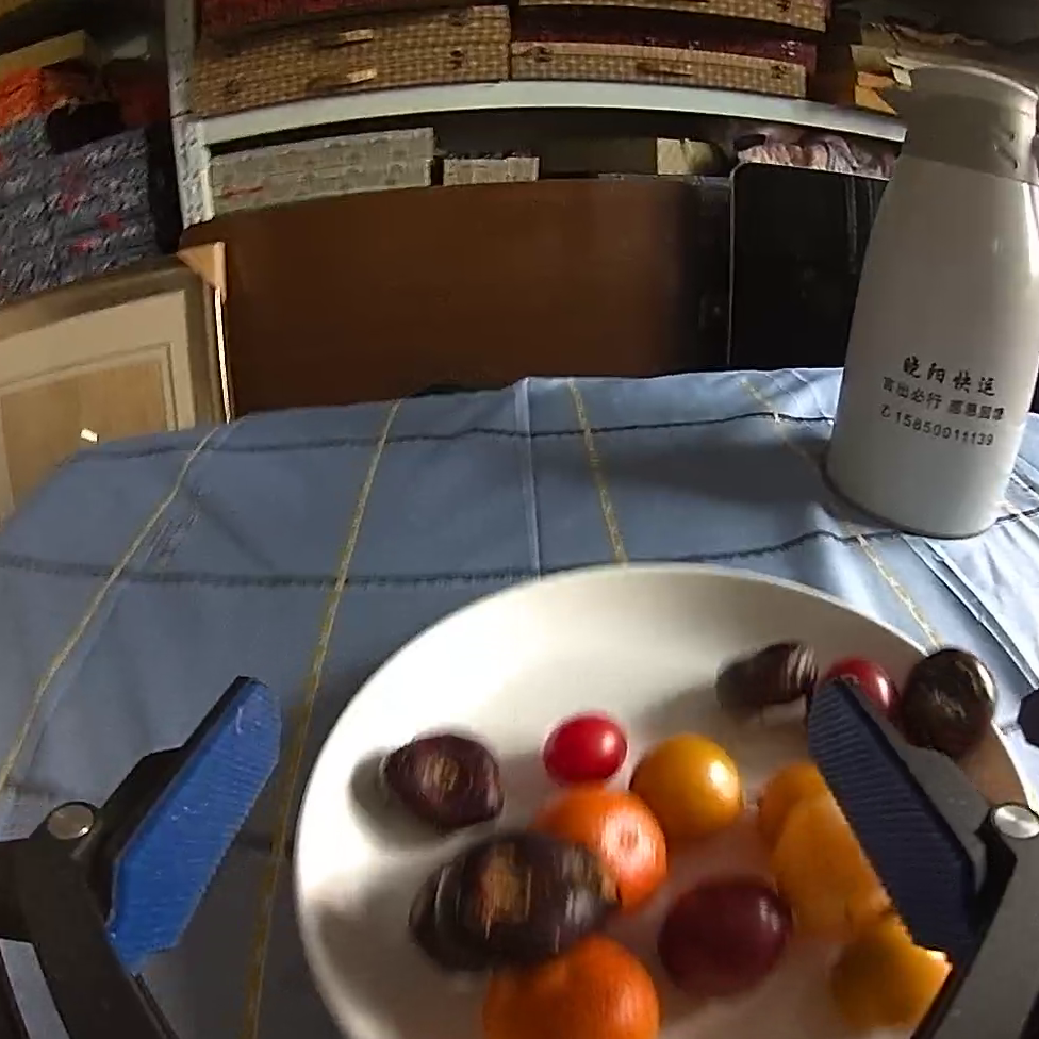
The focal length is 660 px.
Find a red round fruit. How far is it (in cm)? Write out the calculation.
Location: (584, 751)
Edge pixels: (544, 748), (626, 748)
Size in the image = 626 - 544 = 82 px
Actual size ≈ 2.9 cm
Distance from the camera = focal length * actual size / size in the image = 660 * 2.9 / 82 = 23.3 cm
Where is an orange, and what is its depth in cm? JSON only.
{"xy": [579, 1015], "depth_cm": 12.2}
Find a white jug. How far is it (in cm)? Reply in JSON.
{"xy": [945, 342], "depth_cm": 32.5}
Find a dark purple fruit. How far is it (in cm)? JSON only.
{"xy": [448, 785], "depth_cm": 20.8}
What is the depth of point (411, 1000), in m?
0.15
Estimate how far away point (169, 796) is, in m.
0.07
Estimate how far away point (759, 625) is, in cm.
28.4
